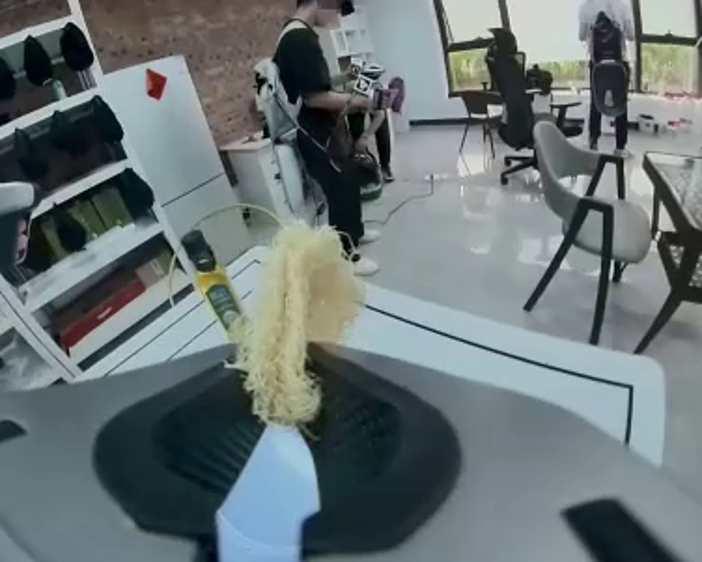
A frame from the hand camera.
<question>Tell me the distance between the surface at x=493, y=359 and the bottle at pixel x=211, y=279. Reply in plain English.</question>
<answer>The estimated distance from the bottle at pixel x=211, y=279 to the surface at x=493, y=359 is 0.41 m.</answer>
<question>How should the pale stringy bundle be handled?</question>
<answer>Gently, with a light squeeze.</answer>
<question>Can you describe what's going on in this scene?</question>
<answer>A gripper is close to a pale, stringy bundle that looks like noodles, above a white table with a bottle on it. Behind it is a bright room with a glossy floor, shelves on the left, chairs on the right and a few people in the background. One wall is brick, and there are large windows at the far end.</answer>
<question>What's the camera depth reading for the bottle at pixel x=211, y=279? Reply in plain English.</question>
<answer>From the lens, the bottle at pixel x=211, y=279 is about 0.39 m away.</answer>
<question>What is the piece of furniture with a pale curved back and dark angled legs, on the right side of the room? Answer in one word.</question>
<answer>Chair</answer>
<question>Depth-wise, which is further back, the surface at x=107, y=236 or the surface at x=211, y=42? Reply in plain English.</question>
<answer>Depth comparison of the surface at x=107, y=236 and the surface at x=211, y=42: the farther is the surface at x=211, y=42.</answer>
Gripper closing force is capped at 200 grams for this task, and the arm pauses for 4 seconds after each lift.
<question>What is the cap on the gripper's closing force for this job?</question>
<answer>The closing force is capped at 200 grams.</answer>
